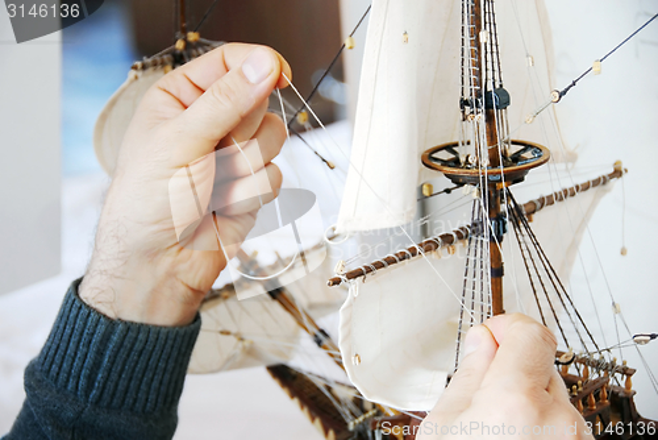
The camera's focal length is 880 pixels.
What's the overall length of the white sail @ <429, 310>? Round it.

18 cm.

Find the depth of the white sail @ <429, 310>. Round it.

51 cm.

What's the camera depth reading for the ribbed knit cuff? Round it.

48 cm.

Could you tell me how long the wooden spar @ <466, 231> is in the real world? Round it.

17 cm.

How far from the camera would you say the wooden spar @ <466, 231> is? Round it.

48 cm.

